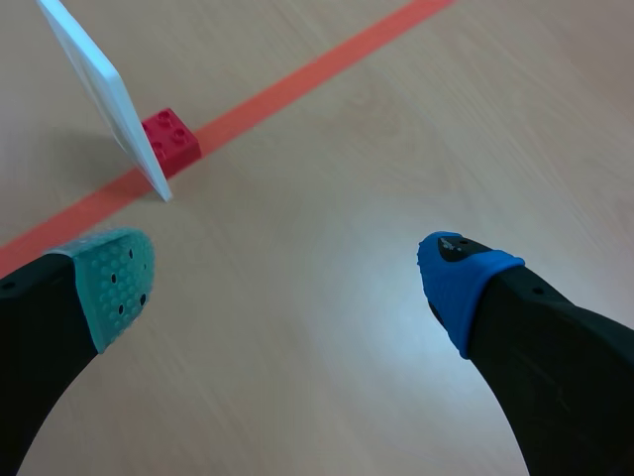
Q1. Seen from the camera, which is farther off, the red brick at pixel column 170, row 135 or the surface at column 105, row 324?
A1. the red brick at pixel column 170, row 135

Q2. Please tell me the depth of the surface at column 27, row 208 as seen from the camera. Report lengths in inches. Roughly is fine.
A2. 9 in

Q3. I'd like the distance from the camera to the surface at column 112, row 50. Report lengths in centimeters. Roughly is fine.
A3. 27 cm

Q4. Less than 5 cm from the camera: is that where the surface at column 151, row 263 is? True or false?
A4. false

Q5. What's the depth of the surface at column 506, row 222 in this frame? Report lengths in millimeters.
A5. 260 mm

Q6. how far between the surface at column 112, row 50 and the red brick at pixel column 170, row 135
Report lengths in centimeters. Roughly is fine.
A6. 10 cm

